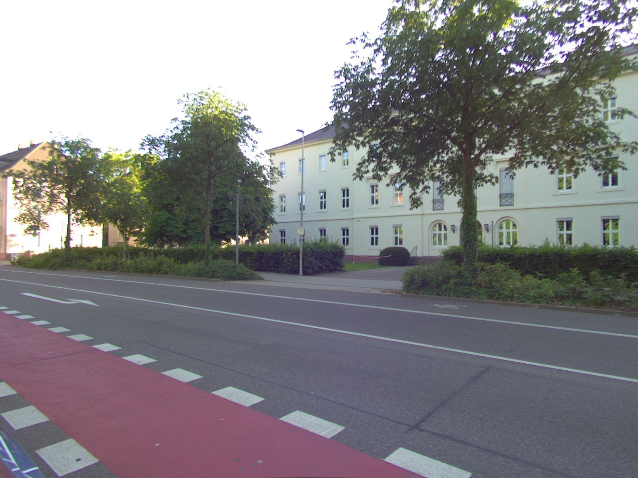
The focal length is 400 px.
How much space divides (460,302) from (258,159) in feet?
46.2

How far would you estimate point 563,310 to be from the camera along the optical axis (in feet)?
34.4

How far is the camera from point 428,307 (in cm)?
1054

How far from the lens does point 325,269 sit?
2528cm

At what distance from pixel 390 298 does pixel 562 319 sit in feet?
16.3

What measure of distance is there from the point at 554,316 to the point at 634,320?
154cm

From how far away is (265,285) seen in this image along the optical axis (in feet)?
59.8

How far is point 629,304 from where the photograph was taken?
34.2 ft

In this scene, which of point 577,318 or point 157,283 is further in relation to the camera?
point 157,283

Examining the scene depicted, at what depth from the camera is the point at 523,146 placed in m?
13.4

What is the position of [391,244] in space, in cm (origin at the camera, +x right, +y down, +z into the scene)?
(680, 48, 3758)

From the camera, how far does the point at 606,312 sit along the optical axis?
993 cm

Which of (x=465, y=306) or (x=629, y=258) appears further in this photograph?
(x=629, y=258)

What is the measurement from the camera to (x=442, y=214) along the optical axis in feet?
113

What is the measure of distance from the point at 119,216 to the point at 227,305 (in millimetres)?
19962

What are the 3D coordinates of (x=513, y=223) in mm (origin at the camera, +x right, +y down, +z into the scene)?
(15206, -1191, 31268)

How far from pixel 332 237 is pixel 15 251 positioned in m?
42.5

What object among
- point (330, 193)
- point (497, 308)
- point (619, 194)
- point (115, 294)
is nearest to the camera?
point (497, 308)

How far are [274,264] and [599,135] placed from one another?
18.2 m

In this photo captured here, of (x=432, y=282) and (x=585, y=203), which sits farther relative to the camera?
(x=585, y=203)

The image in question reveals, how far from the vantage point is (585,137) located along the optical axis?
11845mm

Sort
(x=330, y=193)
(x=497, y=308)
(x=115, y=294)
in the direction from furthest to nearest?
(x=330, y=193) > (x=115, y=294) > (x=497, y=308)

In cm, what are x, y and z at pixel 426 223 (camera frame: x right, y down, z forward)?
(959, -134, 3551)
